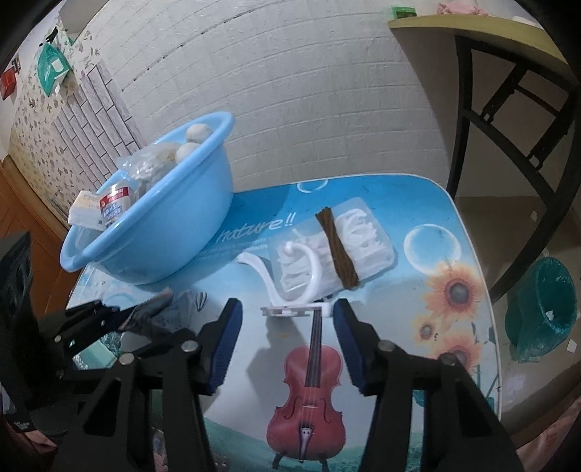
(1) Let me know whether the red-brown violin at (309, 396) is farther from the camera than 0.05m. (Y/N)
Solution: Y
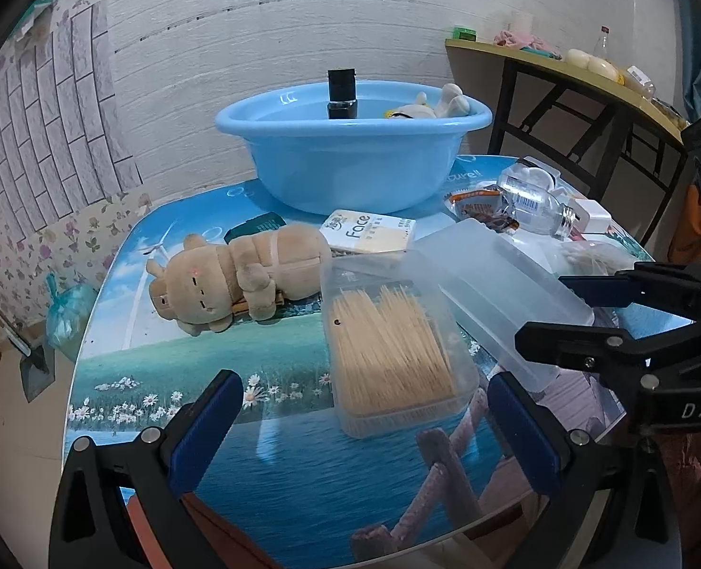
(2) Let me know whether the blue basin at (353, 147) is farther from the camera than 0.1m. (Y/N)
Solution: Y
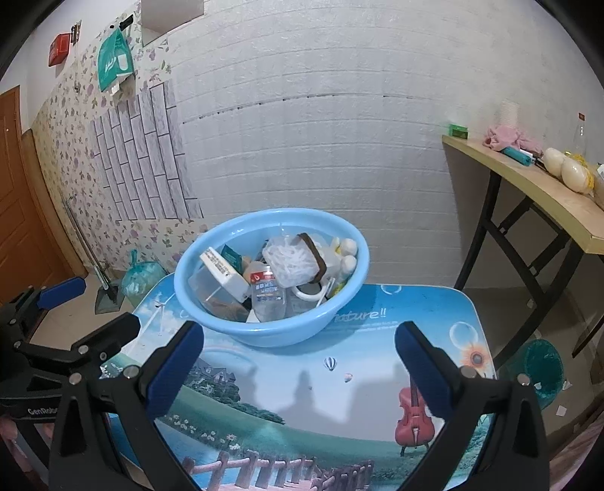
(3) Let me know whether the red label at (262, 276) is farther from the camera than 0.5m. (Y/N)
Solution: N
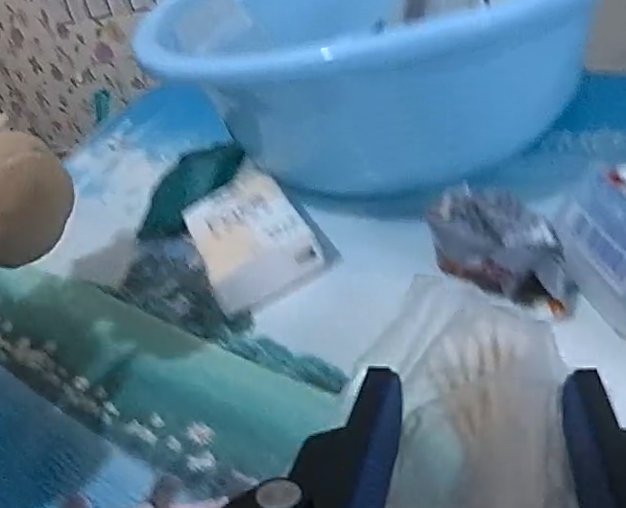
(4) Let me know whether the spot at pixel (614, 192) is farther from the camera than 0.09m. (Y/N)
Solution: Y
